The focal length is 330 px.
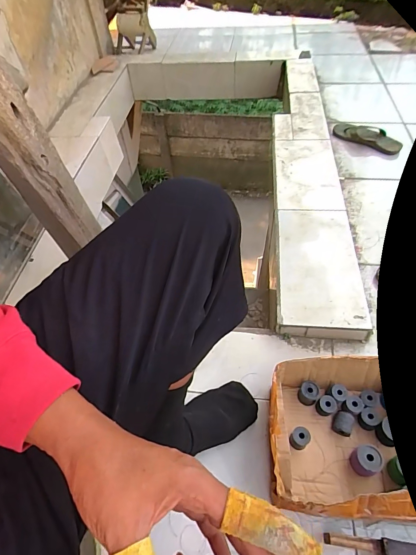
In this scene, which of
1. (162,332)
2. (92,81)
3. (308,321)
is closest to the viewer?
(162,332)

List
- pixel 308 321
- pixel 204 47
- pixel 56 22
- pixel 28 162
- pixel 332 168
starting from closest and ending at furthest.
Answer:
pixel 28 162, pixel 308 321, pixel 332 168, pixel 56 22, pixel 204 47

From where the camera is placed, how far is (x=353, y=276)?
2.725 feet

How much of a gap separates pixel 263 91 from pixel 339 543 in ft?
6.66

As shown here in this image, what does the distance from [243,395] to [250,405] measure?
0.94 inches

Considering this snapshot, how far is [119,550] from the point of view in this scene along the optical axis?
217 mm

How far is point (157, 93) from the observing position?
200.4cm

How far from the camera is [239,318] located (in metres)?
0.49

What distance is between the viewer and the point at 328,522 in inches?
22.23

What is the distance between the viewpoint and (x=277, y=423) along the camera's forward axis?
0.55m

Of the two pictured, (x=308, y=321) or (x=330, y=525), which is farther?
(x=308, y=321)

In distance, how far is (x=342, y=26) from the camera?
7.332 feet

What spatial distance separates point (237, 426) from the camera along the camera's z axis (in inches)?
25.50

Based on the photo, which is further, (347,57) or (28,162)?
(347,57)

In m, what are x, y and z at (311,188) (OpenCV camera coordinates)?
(0.332, -0.284, 1.062)

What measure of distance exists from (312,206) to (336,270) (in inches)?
10.09

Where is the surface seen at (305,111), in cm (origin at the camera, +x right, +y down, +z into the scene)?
(40.8, -69.5, 138.9)

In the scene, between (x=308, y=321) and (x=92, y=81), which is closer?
(x=308, y=321)

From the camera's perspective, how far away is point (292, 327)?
30.31 inches

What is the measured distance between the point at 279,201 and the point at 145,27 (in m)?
1.58

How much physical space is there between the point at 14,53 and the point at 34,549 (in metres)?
1.52

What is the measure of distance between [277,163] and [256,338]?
0.67m

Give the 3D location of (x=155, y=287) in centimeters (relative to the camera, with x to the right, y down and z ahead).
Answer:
(-5.4, 1.1, 34.5)
